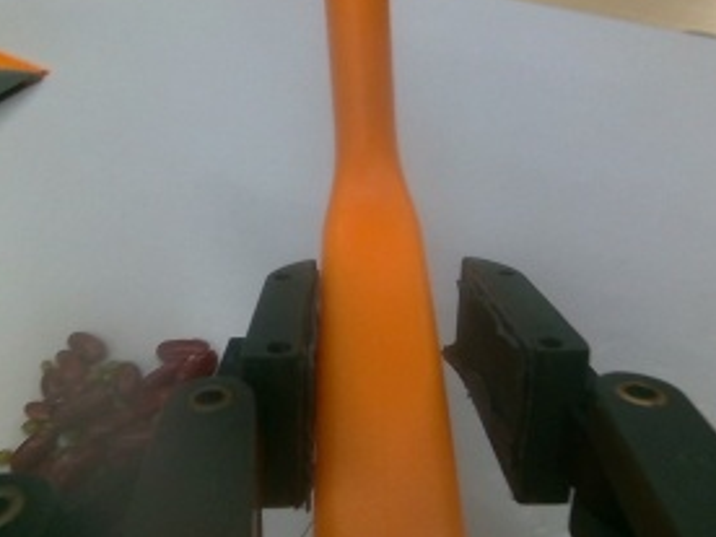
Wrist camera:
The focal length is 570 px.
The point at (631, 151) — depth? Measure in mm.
roughly 230 millimeters
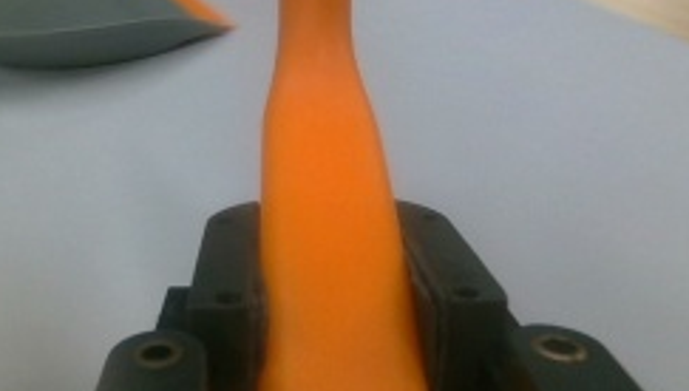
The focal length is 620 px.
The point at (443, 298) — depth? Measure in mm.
roughly 77 millimeters
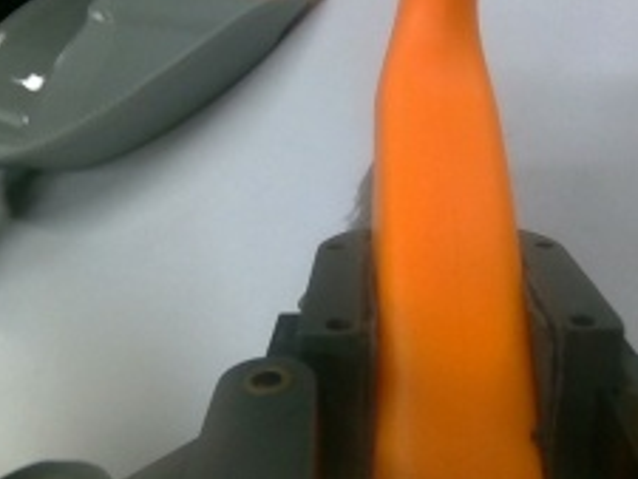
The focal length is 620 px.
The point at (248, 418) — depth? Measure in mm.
roughly 64 millimeters
